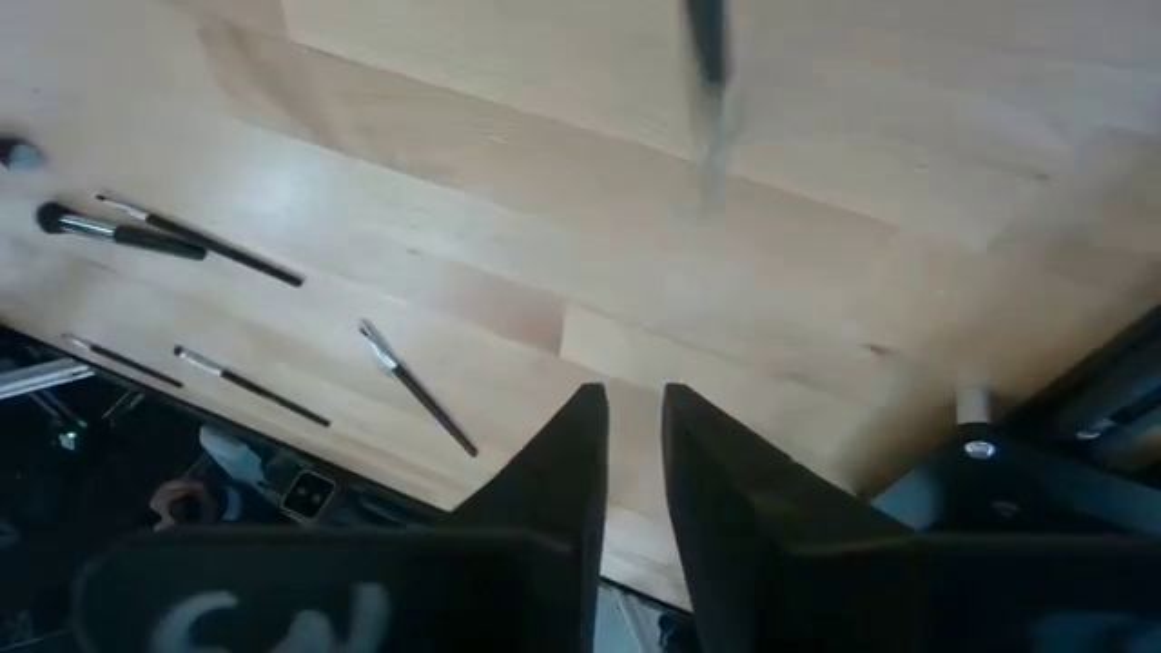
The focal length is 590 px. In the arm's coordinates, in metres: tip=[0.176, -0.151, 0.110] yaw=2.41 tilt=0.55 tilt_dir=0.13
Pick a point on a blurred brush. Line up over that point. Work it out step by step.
Blurred brush: at (706, 82)
Spot straight below the gripper: (748, 145)
Offset right in the picture ~ -0.015 m
Offset up in the picture ~ 0.019 m
Picture right, in the arm's axes = (cos(yaw), sin(yaw)) = (cos(2.41), sin(2.41)) = (-0.744, 0.668)
Picture up, in the arm's axes = (-sin(yaw), cos(yaw)) = (-0.668, -0.744)
Move = offset right * picture right + offset up * picture up = -0.015 * (-0.744, 0.668) + 0.019 * (-0.668, -0.744) = (-0.002, -0.024) m
Goal = tip + move = (0.176, -0.151) + (-0.002, -0.024) = (0.174, -0.175) m
Length of the move = sqrt((-0.002)**2 + (-0.024)**2) = 0.024 m
Already lined up (within 0.02 m)? 0.024 >= 0.02, so no
